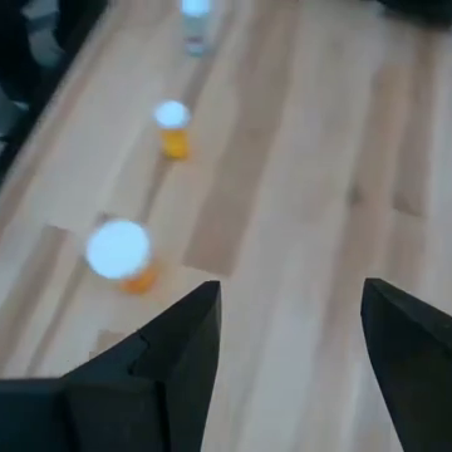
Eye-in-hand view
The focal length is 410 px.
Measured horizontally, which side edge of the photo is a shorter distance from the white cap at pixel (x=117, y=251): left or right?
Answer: left
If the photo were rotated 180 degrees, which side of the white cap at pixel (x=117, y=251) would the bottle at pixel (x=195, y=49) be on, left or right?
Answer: left
